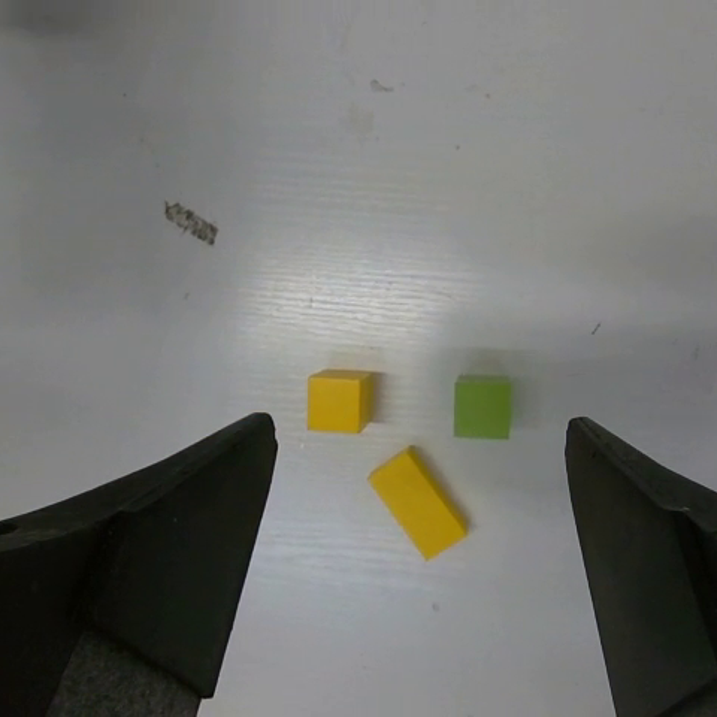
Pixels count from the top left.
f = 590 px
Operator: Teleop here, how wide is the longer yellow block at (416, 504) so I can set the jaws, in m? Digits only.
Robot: 0.028
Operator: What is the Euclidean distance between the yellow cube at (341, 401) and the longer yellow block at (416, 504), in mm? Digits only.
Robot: 62
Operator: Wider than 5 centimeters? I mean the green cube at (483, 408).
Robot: No.
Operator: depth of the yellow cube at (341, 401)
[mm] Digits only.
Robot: 267
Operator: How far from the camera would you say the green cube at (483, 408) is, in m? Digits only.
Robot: 0.259
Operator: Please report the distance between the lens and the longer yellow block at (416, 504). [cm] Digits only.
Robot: 28.1
